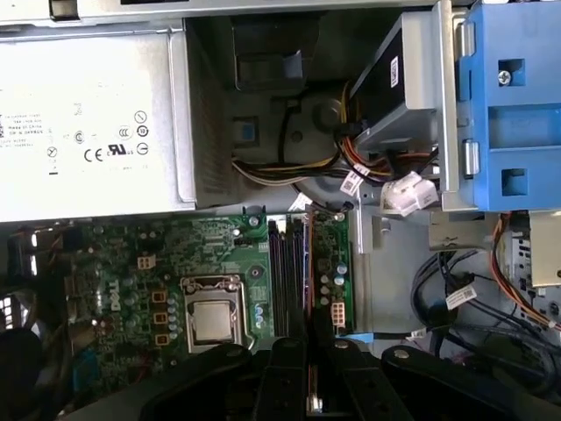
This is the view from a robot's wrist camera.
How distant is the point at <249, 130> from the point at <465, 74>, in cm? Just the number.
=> 18.7
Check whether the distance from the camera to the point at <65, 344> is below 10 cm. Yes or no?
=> No.
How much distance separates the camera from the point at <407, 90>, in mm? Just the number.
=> 147
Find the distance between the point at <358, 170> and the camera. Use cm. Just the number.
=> 26.2
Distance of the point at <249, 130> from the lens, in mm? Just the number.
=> 298
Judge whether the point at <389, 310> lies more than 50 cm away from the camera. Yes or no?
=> No.
